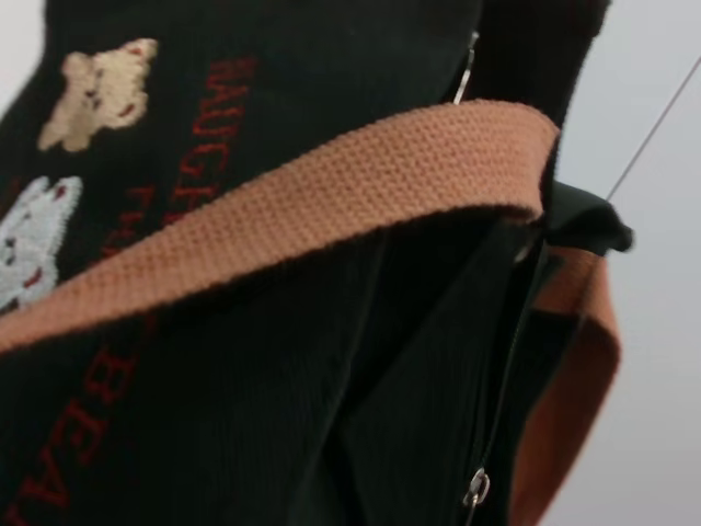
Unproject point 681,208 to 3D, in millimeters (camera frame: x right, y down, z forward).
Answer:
(260, -45, 538)

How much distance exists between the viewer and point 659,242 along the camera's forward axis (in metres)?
0.538

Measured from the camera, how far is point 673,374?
0.496 m

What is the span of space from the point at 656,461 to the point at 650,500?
0.027 meters

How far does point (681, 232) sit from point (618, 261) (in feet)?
0.170

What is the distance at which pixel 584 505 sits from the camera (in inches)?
19.44

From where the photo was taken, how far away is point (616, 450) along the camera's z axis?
49.7 centimetres

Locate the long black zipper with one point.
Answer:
[506, 363]

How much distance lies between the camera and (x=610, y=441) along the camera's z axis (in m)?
0.502

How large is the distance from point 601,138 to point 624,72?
66mm

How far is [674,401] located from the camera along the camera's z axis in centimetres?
48.9

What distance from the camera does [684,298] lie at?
1.682 ft

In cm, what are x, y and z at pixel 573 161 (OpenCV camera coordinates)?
(19.3, -9.2, 59.9)

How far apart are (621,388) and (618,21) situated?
0.342 m

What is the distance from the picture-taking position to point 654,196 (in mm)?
554
